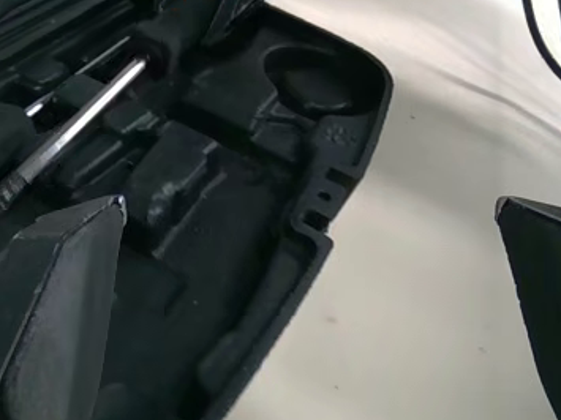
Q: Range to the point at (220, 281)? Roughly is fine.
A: I'd estimate 19 centimeters.
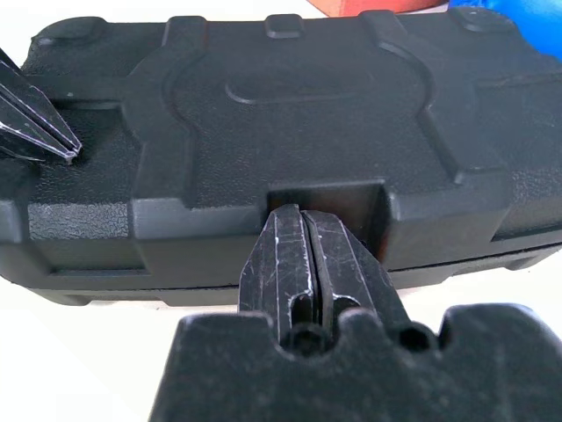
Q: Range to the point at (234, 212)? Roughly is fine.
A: I'd estimate 10 centimeters.
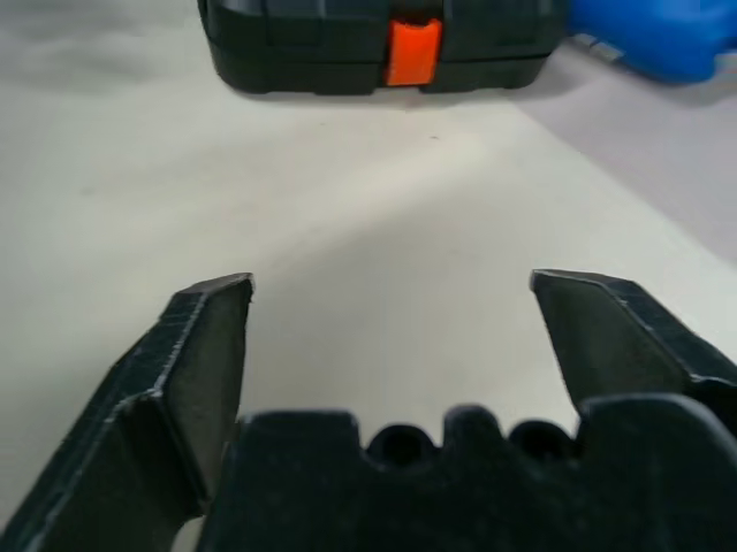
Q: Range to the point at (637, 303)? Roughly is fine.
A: I'd estimate 7 centimeters.
